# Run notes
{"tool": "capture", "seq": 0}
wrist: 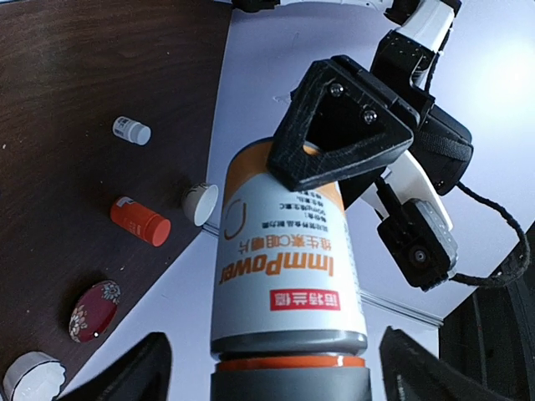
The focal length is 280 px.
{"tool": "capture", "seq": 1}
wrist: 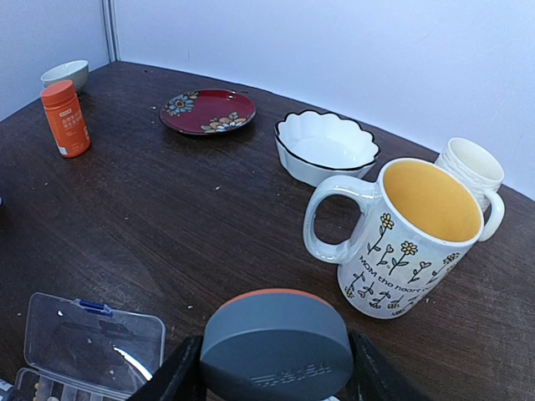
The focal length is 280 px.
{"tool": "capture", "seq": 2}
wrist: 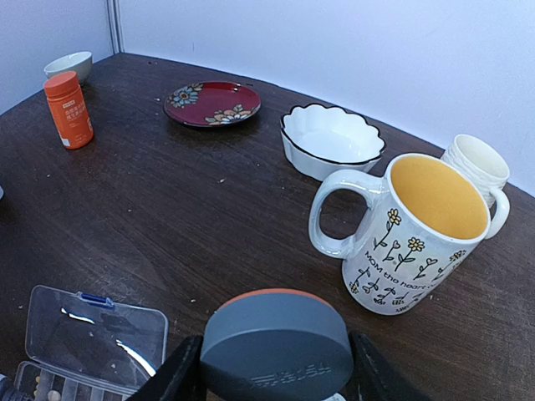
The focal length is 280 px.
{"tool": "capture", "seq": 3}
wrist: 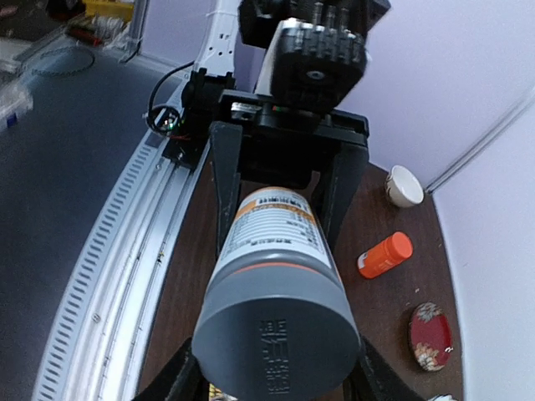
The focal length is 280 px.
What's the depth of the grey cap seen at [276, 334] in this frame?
69 mm.
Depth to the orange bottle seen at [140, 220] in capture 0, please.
440 mm.
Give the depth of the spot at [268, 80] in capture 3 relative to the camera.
172 mm.
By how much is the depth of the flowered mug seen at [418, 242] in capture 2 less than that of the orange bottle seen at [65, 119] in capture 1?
153 mm.
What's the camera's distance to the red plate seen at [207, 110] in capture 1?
456 mm.
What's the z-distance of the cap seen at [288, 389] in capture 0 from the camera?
61 mm.
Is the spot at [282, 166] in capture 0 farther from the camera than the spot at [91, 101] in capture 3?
Nope.
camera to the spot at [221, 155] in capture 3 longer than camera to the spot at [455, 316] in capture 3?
Nope.
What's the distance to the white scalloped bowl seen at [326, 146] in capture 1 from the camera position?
399 mm.
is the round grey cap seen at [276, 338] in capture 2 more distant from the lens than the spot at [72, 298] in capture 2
Nope.
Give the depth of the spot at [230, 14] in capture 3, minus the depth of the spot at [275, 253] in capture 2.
116 mm.
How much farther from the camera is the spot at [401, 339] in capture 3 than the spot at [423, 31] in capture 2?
110 mm.
